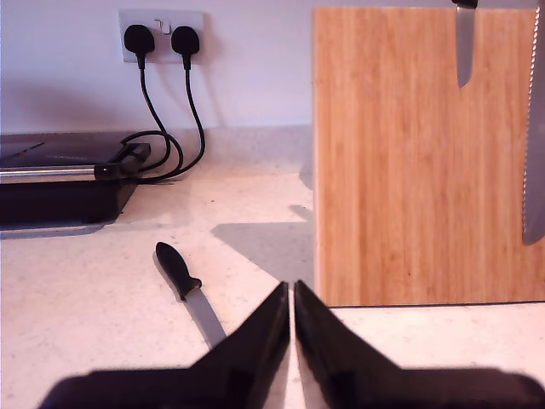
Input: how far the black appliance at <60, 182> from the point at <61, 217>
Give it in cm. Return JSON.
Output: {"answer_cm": 8}
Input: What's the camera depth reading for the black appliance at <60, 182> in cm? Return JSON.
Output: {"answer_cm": 48}
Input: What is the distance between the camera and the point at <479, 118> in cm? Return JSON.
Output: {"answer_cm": 36}
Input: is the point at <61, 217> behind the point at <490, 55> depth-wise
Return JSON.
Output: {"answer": true}
